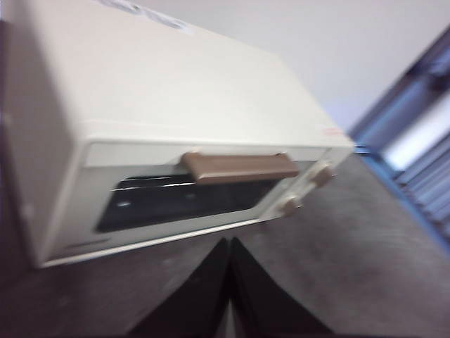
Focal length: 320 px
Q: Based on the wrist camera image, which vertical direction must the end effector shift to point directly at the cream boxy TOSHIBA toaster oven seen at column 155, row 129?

Up.

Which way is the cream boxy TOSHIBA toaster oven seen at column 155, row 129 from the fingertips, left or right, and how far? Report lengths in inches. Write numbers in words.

Left: two inches.

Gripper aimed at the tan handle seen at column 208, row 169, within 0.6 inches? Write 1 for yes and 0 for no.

0

